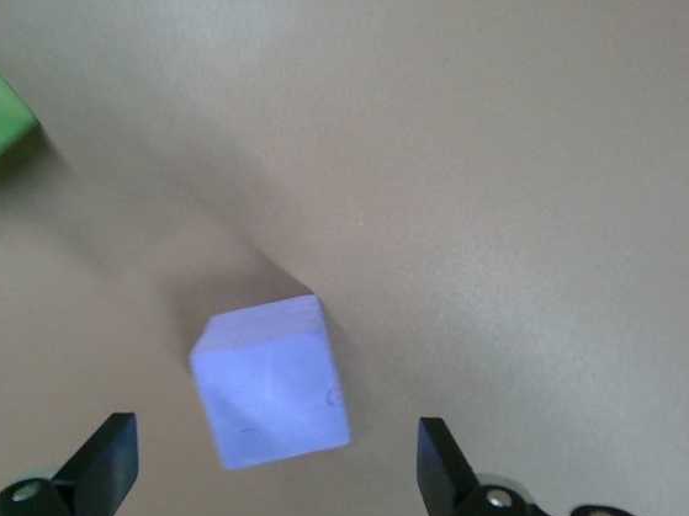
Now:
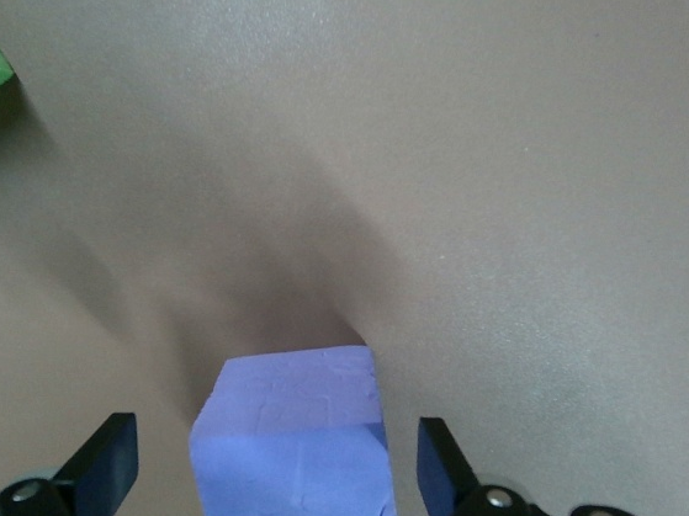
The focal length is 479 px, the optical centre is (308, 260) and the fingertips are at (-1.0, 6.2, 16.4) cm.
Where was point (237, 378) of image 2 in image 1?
[220, 324]
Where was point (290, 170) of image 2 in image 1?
[244, 170]
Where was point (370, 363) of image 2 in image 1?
[316, 303]
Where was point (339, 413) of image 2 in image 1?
[293, 329]
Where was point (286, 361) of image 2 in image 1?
[256, 310]
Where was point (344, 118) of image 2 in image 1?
[280, 131]
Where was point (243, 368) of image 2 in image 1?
[225, 319]
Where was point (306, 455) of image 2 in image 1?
[272, 359]
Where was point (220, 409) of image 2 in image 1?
[210, 340]
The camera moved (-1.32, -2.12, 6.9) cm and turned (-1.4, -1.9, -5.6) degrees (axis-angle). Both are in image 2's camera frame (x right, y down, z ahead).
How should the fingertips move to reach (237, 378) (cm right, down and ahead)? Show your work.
In image 1: (220, 324)
Lens distortion: small
Corrected for the turn = (220, 324) rotated by (1.4, 1.9, 5.6) degrees = (231, 304)
Parallax in y = 304 - 378 = -74 px
Pixels from centre = 304 - 260 = 44 px
Depth = (focal length * move down - pixels from centre * move ahead) / parallax = (479 * (-2.12) - 44 * 6.9) / (-74) = (-1015.48 - 303.6) / (-74) = -1319.08 / (-74) = 17.8 cm
Right of the camera = (x - centre x) * depth / focal length = (237 - 308) * 17.8 / 479 = -2.6 cm
Down from the camera = (y - centre y) * depth / focal length = (378 - 260) * 17.8 / 479 = 4.4 cm
Offset = (right, down, depth) - fingertips = (-2.6, 4.4, 17.8) - (-1.0, 6.2, 16.4) = (-1.6, -1.8, 1.4) cm
Would closing now pinch that exact spot? no
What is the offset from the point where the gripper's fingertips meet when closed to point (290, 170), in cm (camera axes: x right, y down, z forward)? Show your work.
In image 1: (244, 170)
Lens distortion: small
Corrected for the turn = (244, 170) rotated by (1.4, 1.9, 5.6) degrees = (269, 153)
Parallax in x = 269 - 290 = -21 px
Pixels from centre = 269 - 308 = -39 px
Depth = (focal length * move right - pixels from centre * move ahead) / parallax = (479 * (-1.32) - (-39) * 6.9) / (-21) = (-632.28 - (-269.1)) / (-21) = -363.18 / (-21) = 17.3 cm
Right of the camera = (x - centre x) * depth / focal length = (290 - 308) * 17.3 / 479 = -0.7 cm
Down from the camera = (y - centre y) * depth / focal length = (170 - 260) * 17.3 / 479 = -3.3 cm
Offset = (right, down, depth) - fingertips = (-0.7, -3.3, 17.3) - (-1.0, 6.2, 16.4) = (0.3, -9.5, 0.9) cm
Would closing now pinch that exact spot? no
